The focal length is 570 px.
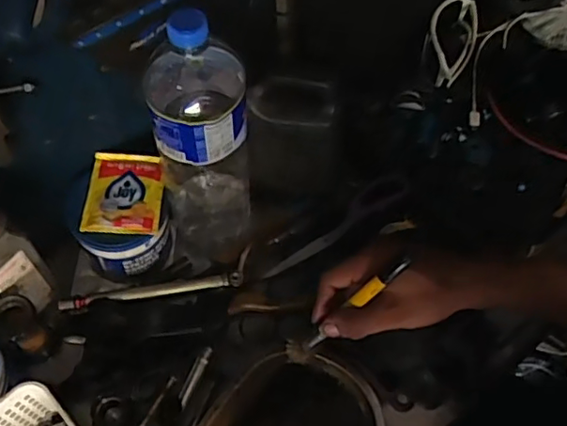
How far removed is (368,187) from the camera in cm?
64.7

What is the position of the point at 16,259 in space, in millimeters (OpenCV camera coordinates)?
(-253, 44, 524)

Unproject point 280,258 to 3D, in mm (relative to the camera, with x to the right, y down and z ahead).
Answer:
(-4, 51, 652)

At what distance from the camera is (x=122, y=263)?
594mm

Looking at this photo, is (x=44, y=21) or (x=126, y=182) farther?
(x=126, y=182)

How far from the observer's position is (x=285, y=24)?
594 mm

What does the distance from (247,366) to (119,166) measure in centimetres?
25.2

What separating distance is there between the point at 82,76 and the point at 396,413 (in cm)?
44.6

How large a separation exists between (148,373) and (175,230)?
0.539 ft

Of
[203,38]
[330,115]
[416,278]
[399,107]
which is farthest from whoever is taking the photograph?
[399,107]

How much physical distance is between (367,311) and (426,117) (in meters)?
0.29

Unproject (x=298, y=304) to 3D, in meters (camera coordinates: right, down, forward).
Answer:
(0.016, 0.098, 0.615)

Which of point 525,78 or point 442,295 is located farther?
point 525,78

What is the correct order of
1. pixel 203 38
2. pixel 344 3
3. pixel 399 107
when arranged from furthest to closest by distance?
pixel 399 107
pixel 344 3
pixel 203 38

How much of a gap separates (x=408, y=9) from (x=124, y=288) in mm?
463

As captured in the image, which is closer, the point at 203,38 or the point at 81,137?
the point at 203,38

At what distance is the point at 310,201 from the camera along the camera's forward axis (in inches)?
26.46

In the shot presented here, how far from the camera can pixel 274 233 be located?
0.66m

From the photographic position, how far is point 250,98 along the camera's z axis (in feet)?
1.85

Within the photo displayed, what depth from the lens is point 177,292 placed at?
0.62 meters

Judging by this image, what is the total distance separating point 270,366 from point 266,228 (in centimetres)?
16.3

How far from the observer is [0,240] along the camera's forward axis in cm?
49.0

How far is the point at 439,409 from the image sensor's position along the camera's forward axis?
576 mm
